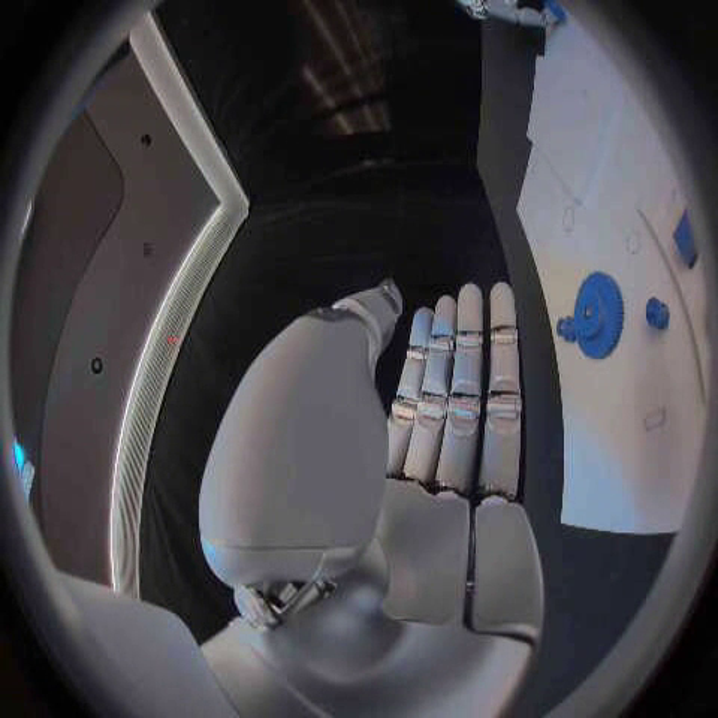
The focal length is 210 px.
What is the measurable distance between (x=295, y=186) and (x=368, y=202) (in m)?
0.74

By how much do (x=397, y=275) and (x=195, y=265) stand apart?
4.520ft

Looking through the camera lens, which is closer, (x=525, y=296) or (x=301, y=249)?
(x=525, y=296)

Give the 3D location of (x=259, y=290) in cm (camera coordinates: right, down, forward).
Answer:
(-55.6, -30.1, 100.5)

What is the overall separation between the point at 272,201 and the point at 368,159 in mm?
849

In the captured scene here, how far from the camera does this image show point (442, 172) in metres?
1.03

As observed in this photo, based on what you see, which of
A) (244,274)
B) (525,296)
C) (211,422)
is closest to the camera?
(525,296)

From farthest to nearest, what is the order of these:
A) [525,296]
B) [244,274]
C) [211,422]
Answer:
[244,274], [211,422], [525,296]

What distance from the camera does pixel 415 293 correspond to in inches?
29.97

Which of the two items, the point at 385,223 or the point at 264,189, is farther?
the point at 264,189

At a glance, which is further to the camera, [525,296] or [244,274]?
[244,274]

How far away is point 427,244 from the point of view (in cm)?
84.0

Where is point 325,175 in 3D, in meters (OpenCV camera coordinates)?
(-0.268, -1.071, 1.244)

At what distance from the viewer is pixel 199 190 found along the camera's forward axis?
107.7cm

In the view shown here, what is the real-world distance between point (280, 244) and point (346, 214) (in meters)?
0.42

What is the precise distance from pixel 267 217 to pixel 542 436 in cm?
176.9

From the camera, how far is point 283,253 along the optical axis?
1.07 meters

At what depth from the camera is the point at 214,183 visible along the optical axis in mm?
1154

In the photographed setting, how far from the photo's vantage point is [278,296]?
94.4 cm

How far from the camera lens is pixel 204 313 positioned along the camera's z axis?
108.7 cm

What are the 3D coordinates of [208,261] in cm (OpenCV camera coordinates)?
(-113.4, -58.7, 119.4)

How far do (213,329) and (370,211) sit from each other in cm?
104.4

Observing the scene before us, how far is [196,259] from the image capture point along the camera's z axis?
111.1 centimetres
